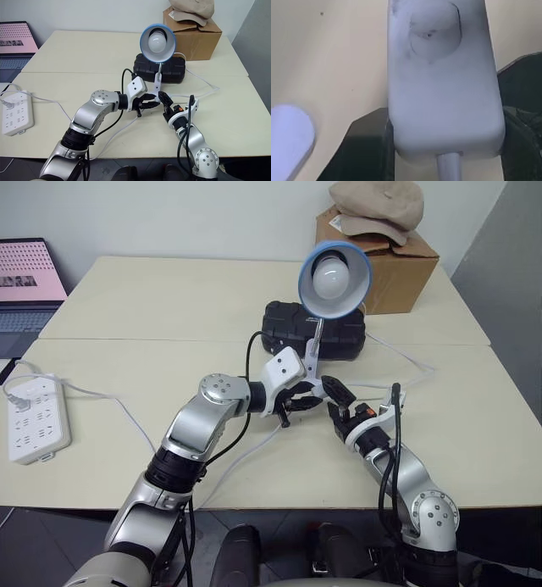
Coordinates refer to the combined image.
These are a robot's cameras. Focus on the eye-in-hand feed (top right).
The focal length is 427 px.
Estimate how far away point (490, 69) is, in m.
0.090
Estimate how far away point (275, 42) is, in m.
0.239
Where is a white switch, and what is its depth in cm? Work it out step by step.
Pixel: (439, 75)
Edges: (388, 62), (494, 62)
Size in the image = 494 − 388 = 106 px
Physical size ≈ 2.3 cm
Depth = focal length × physical size / size in the image = 427 × 2.3 / 106 = 9.3 cm
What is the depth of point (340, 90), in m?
0.218
